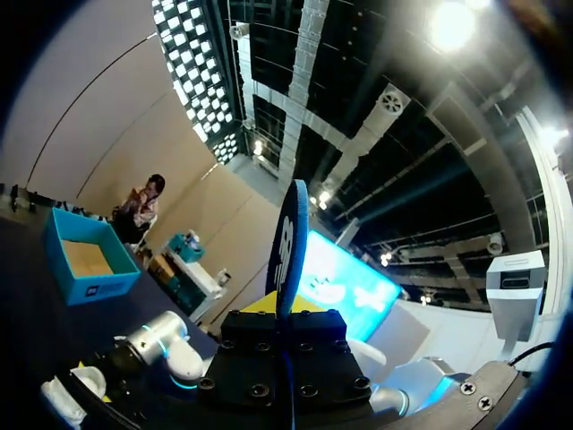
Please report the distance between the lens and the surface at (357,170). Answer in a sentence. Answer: Looking through the camera, the surface at (357,170) is about 589 cm away.
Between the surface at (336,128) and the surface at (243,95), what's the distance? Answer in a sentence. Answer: In the real scene, the surface at (336,128) and the surface at (243,95) are separated by 381 cm, point to point.
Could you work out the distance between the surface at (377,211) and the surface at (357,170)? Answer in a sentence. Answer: distance from the surface at (377,211) to the surface at (357,170) is roughly 173 cm
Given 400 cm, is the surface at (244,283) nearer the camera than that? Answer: yes
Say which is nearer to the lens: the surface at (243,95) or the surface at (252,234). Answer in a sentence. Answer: Between the surface at (243,95) and the surface at (252,234), the one more in the foreground is the surface at (252,234).
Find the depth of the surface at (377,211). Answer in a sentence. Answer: The estimated depth of the surface at (377,211) from the camera is 638 cm.
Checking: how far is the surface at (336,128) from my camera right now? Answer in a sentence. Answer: The range from the camera to the surface at (336,128) is 503 cm.
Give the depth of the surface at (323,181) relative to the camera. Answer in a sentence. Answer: Seen from the camera, the surface at (323,181) lies at a depth of 720 cm.
